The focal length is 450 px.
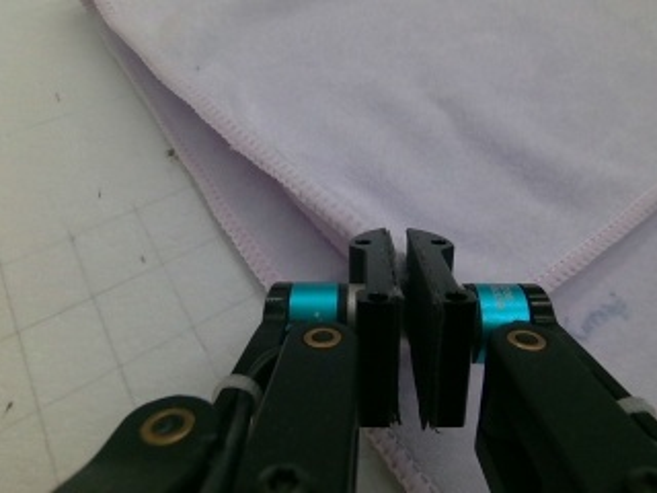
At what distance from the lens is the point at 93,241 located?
14.0 centimetres

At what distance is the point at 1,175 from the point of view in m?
0.15

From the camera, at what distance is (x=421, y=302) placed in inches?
3.36

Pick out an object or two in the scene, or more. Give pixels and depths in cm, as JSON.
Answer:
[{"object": "hem", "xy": [267, 163], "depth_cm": 14.6}]

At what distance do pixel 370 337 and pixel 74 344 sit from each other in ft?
0.28

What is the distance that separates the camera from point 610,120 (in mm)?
176

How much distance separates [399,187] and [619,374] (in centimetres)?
8.6

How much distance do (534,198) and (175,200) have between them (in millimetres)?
123

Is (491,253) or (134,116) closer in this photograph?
(491,253)

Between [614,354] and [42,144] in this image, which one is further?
[42,144]

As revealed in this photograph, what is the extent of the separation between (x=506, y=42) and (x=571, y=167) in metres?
0.08

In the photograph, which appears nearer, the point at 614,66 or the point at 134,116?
the point at 134,116

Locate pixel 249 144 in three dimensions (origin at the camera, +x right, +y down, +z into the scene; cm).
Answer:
(-2.6, -3.4, 15.2)

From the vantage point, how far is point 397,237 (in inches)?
4.96

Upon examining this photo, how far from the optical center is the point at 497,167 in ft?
0.53

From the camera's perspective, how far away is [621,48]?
8.11 inches

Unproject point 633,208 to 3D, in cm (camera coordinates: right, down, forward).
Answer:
(10.7, -1.3, 15.0)

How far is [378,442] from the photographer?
9.2 centimetres
